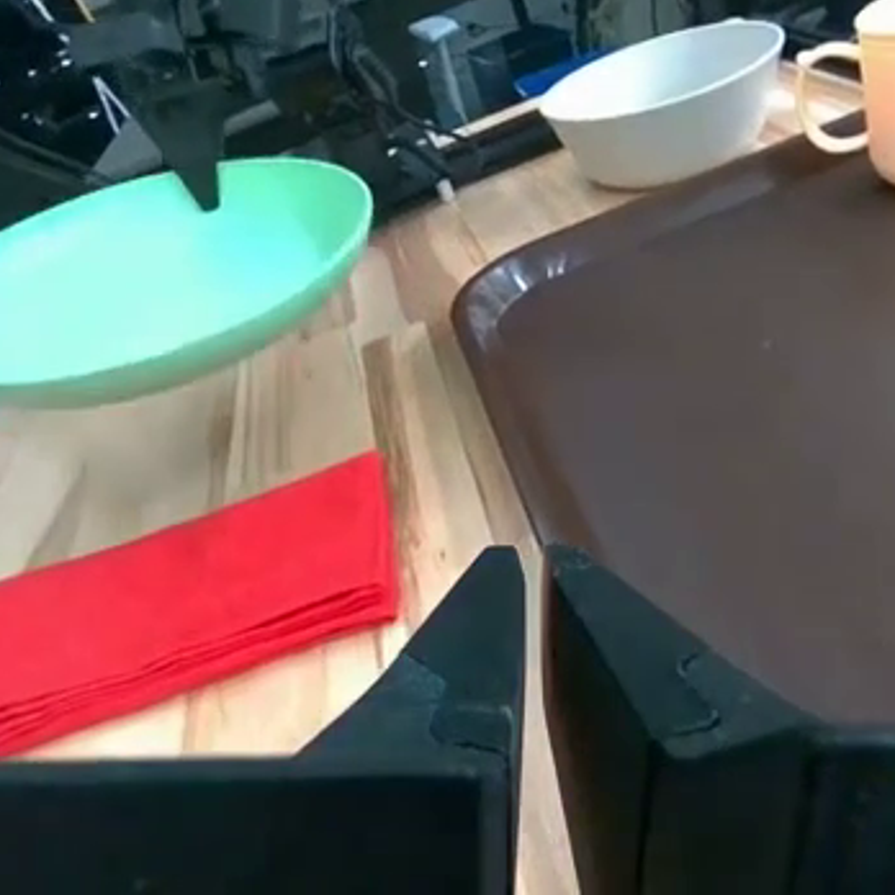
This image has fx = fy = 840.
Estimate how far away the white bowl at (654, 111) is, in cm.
53.0
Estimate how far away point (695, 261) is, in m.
0.478
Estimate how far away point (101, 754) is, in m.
0.330
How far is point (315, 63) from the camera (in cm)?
64.6
